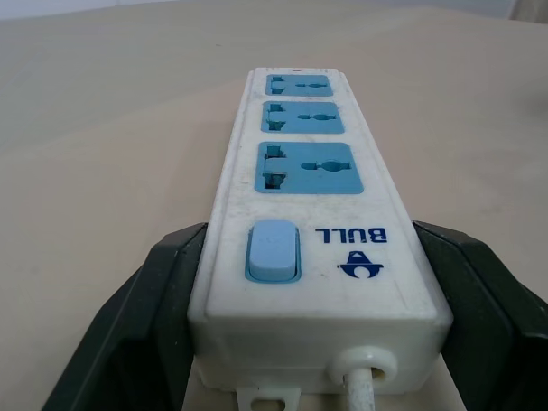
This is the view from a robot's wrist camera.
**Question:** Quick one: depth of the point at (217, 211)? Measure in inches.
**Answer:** 3.9 inches

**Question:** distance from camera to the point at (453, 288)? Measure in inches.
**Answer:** 2.9 inches

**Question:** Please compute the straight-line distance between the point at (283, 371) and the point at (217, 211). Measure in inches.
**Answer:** 1.7 inches

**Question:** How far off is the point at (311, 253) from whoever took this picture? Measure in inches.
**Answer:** 3.3 inches

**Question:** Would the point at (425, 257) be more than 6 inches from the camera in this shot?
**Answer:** no

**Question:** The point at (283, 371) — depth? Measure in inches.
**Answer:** 3.2 inches

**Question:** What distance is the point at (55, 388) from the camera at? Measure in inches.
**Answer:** 2.2 inches

